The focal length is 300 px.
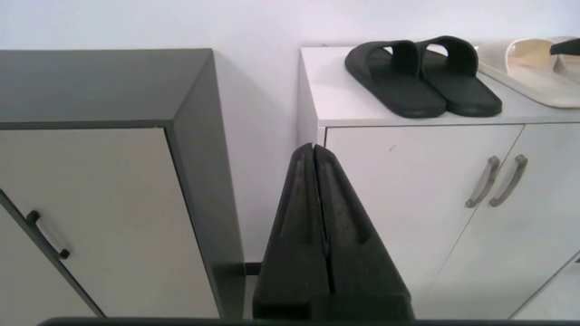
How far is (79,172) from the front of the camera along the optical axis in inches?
15.86

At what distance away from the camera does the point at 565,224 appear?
56.0 centimetres

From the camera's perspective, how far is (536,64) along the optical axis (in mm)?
526

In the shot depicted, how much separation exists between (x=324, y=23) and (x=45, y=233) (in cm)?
63.4

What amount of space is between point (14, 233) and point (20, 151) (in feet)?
0.644

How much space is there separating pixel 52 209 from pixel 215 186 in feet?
0.885

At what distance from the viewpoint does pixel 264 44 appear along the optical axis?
610mm

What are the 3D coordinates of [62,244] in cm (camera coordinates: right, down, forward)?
(-39.5, 13.7, 50.8)

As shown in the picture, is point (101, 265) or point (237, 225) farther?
point (237, 225)

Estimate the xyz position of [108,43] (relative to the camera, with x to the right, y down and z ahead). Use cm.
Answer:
(-36.1, -24.6, 58.5)

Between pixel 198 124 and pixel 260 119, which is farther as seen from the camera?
pixel 260 119

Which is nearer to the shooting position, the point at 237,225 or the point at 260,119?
the point at 260,119

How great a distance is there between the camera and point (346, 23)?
597mm

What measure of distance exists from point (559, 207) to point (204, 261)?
0.659 m

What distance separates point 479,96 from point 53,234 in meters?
0.698

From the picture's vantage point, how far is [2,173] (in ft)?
1.316

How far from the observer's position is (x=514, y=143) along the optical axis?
16.46 inches

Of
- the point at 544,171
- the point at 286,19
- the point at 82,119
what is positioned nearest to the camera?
the point at 82,119

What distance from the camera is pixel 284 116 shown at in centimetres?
71.8

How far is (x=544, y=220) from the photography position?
1.788ft

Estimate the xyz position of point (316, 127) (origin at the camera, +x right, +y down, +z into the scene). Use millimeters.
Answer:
(37, -51, 386)

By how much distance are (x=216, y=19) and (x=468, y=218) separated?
1.970ft

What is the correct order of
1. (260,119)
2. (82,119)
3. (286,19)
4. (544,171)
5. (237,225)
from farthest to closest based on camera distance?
(237,225)
(260,119)
(286,19)
(544,171)
(82,119)
